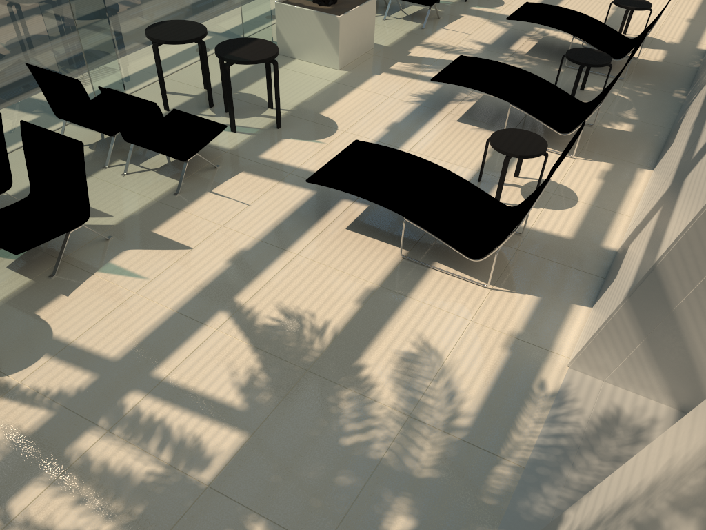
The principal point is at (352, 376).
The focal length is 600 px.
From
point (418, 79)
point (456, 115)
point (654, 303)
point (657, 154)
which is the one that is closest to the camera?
point (654, 303)

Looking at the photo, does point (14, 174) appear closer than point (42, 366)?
No

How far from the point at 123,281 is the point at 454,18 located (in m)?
7.77

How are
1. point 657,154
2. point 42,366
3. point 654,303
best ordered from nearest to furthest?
point 654,303 < point 42,366 < point 657,154

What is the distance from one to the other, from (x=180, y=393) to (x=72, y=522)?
109 centimetres

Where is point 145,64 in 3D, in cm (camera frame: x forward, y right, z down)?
(739, -255, -384)

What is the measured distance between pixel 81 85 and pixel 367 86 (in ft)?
12.0

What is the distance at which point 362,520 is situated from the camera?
3.56 meters

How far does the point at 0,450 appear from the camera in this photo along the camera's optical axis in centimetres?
379

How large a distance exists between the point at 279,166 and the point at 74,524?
4.25 metres

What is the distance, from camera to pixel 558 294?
16.6 feet

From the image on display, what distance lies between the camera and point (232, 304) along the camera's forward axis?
4.81 metres

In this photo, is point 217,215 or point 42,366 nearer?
point 42,366

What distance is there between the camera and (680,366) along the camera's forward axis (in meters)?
4.01

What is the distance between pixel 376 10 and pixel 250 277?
23.5 ft

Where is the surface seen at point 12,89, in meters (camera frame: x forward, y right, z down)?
(6.05, -3.43, -2.89)

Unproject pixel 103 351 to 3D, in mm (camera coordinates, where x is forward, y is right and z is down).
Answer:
(4404, -1831, -186)

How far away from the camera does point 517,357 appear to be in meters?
4.53

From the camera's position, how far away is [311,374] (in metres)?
4.33

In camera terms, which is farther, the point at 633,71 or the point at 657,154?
the point at 633,71

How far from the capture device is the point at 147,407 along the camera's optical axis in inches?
160

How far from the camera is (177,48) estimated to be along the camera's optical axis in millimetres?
7733

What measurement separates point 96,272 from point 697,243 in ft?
14.5
